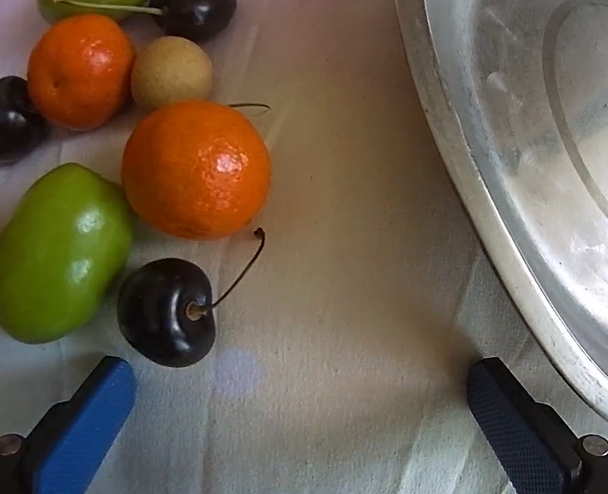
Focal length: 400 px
Input: what's the real distance the surface at column 6, row 43 to the surface at column 234, row 80
In centimetres, please. Leave out the unit.
Output: 11.3
Input: is the surface at column 234, row 80 behind the surface at column 71, row 249 depth-wise
Return a boolean.
Output: true
Input: From this vantage point, how far off is the surface at column 249, row 367, in centimetres? Leave out the unit.
Output: 10.4
Input: If you measured straight from the surface at column 249, row 367 to the surface at column 397, row 266 with a ruler, what would you get, in centimetres? Leave out the unit.
Output: 4.8
Input: What distance separates the surface at column 383, row 377 from the camera, in centimetres? Leave out the unit.
Output: 10.2
Input: Estimate how far from the lens the surface at column 397, row 266 is. In centimetres, please. Leave out the unit.
Output: 10.7
